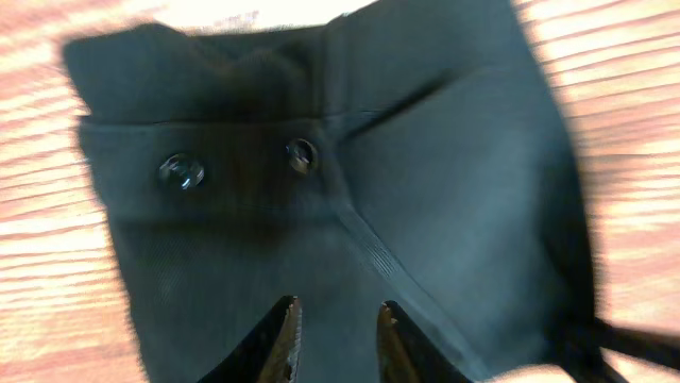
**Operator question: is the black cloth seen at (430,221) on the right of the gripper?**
Yes

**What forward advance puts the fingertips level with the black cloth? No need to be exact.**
9 cm

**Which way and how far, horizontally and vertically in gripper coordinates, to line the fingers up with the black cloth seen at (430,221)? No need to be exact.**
Right: 5 cm, down: 2 cm

